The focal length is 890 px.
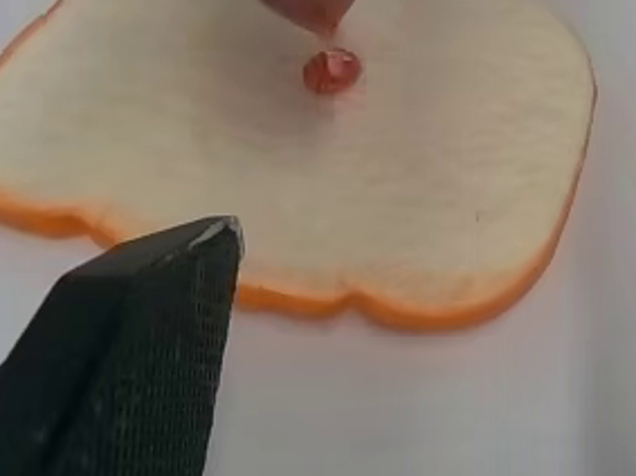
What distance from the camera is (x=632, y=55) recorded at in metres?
0.214

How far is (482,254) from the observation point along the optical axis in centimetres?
18.2

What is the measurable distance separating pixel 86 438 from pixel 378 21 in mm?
165

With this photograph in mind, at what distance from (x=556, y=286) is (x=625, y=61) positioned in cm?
6.9

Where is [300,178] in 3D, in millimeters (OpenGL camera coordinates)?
(-3, 13, -195)

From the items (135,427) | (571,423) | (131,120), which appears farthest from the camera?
(131,120)

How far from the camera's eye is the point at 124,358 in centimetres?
7.6

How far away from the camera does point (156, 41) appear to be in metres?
0.216

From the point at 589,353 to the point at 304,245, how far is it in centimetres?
6.1

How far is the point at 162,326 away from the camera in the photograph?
8.4 centimetres

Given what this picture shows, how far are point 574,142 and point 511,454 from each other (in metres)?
0.073

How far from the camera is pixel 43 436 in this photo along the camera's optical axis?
66mm

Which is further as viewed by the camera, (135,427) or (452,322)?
(452,322)

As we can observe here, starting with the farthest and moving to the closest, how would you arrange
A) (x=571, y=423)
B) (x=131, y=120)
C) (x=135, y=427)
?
1. (x=131, y=120)
2. (x=571, y=423)
3. (x=135, y=427)

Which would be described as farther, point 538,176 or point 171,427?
point 538,176

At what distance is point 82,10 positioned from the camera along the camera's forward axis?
22.2 centimetres

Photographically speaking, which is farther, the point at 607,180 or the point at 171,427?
the point at 607,180

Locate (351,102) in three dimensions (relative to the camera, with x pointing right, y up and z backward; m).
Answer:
(0.008, 0.031, -0.204)

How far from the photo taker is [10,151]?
204 millimetres

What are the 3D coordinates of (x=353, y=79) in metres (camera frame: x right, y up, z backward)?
(0.009, 0.037, -0.206)

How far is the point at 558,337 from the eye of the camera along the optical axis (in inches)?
6.87

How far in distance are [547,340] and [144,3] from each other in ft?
0.414
